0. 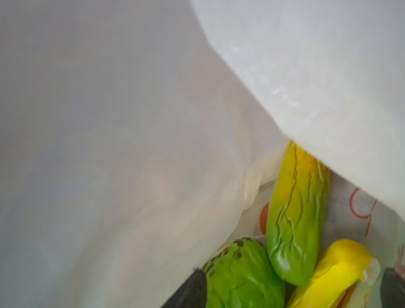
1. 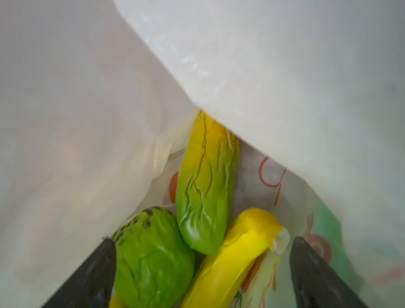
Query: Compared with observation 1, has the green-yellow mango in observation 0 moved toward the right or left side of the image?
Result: right
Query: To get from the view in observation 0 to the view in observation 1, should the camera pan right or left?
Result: right
